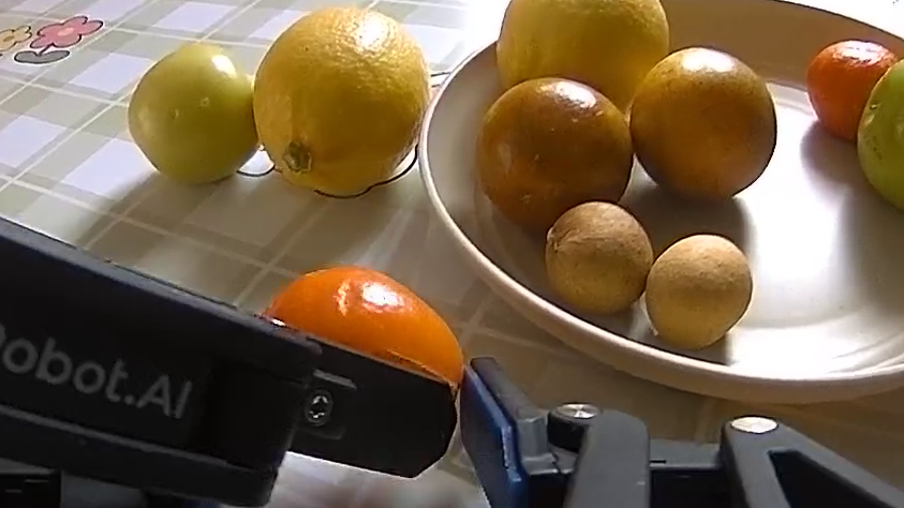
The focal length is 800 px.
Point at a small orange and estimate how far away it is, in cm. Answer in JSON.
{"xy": [354, 307], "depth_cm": 15.4}
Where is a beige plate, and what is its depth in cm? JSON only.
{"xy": [872, 297], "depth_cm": 18.0}
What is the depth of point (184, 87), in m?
0.26
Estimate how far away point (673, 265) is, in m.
0.18
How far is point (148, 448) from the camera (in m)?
0.07
